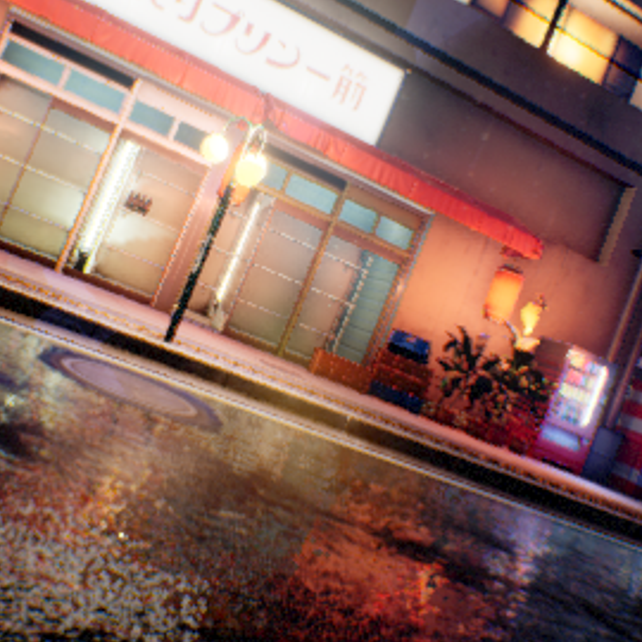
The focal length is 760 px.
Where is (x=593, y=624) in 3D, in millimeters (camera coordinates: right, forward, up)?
(1428, 4374, -1597)

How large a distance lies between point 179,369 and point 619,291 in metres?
10.5

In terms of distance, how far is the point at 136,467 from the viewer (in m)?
3.52

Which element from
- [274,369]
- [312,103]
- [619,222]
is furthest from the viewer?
[619,222]

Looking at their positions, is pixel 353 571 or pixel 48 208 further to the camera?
pixel 48 208

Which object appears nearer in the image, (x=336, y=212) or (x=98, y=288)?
(x=98, y=288)

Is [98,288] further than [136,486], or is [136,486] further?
[98,288]

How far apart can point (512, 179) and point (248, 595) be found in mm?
12505

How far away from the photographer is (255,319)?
14.2 m

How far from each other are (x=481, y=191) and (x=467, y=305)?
2.08 m

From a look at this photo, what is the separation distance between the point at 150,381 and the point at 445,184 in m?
8.17

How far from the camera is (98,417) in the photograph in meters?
4.15

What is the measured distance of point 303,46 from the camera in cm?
1208

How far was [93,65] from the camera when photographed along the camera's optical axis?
10.8 metres

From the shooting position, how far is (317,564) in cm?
327

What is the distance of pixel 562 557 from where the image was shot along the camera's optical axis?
6.12 meters

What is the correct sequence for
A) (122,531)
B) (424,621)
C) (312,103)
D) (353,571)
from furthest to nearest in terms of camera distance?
(312,103) > (353,571) > (424,621) > (122,531)

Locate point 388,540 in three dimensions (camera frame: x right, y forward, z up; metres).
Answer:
(0.34, 4.23, -1.16)

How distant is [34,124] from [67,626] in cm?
1131

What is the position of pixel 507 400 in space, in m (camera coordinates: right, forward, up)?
(3.06, 13.25, -1.28)

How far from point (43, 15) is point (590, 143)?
9851 mm

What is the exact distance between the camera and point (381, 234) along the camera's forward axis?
48.1ft

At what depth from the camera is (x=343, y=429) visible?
26.1ft
